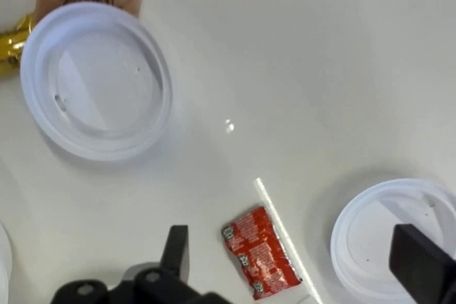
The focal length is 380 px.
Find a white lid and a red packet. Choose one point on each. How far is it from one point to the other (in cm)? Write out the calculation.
White lid: at (96, 79), depth ≈ 24.3 cm
Red packet: at (251, 241), depth ≈ 26.2 cm
Offset across the image ≈ 14.8 cm
Depth offset = 26.2 - 24.3 = 1.9 cm
Total distance = sqrt(offset across the image^2 + depth offset^2) = sqrt(14.8^2 + 1.9^2) = 14.9 cm
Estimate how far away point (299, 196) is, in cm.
26.1
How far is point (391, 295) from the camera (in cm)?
27.7
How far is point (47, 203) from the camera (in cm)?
27.3
